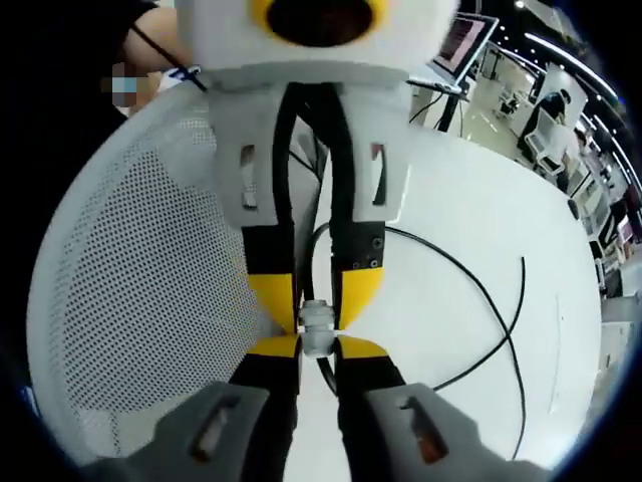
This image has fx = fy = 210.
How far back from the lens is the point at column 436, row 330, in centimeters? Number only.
22.9
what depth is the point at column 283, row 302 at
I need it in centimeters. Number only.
9.5
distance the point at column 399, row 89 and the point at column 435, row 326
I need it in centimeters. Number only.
26.5
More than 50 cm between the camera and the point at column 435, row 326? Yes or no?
No.
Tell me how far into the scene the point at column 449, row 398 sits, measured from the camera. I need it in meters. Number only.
0.183
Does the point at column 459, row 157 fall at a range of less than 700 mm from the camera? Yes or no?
Yes.
